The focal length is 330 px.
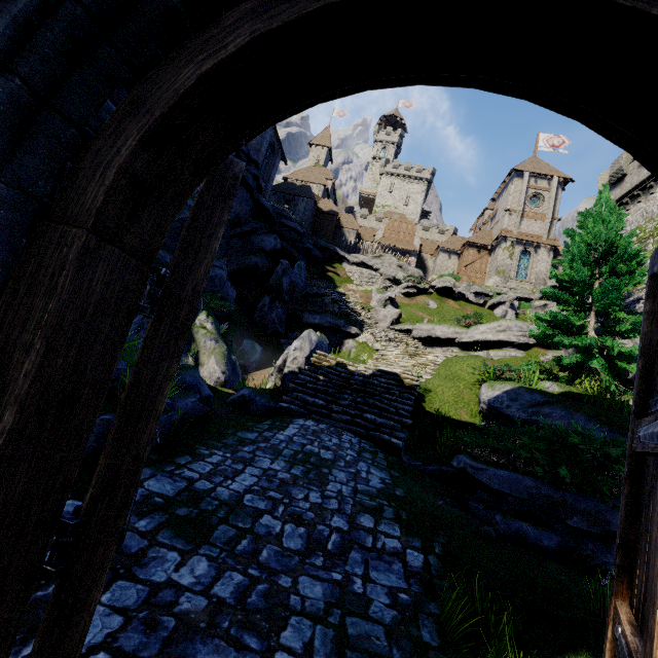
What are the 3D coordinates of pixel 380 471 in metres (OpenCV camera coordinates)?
(1.02, 2.81, 6.49)

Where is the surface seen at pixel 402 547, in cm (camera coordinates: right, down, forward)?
(91, 270, 407)

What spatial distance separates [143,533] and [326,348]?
11558mm

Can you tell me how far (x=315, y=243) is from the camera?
37281 mm

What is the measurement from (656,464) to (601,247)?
13.8 m

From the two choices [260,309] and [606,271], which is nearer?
[606,271]

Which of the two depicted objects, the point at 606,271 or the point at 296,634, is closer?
the point at 296,634

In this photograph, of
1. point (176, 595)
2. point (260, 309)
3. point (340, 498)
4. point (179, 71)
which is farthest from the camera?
point (260, 309)

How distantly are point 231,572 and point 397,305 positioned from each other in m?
26.6

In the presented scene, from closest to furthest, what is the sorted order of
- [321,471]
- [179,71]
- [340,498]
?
[179,71] → [340,498] → [321,471]

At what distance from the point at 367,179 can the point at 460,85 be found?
79.5 metres

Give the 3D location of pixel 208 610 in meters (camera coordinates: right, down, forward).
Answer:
(-0.90, 2.11, 2.46)

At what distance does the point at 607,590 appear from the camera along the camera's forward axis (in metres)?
3.57

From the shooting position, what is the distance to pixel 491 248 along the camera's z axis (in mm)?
42594

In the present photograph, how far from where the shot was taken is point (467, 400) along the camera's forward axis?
40.4 feet

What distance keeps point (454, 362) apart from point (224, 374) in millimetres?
10140

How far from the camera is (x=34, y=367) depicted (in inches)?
46.2

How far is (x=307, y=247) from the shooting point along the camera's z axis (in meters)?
34.8

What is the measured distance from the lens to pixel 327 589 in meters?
3.09

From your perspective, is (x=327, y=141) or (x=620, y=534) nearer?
(x=620, y=534)

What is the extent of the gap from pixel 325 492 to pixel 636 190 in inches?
1193

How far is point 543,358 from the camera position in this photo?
612 inches

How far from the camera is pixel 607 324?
468 inches
